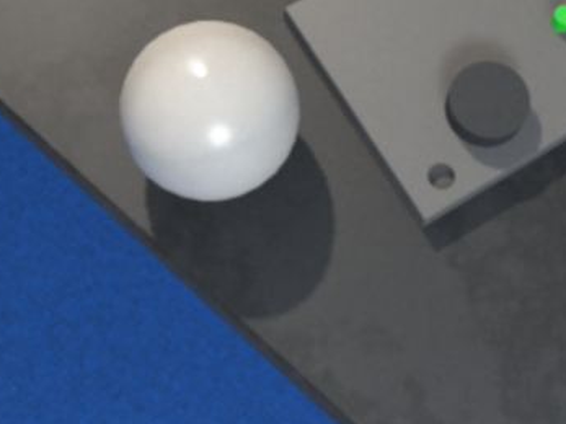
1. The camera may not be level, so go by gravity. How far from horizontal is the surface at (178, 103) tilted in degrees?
23°
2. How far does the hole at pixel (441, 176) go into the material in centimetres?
0.6 centimetres
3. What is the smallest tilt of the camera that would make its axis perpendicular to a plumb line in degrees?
75°
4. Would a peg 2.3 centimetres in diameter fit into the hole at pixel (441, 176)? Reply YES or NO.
NO
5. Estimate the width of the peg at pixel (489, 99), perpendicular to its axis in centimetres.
3.1 centimetres
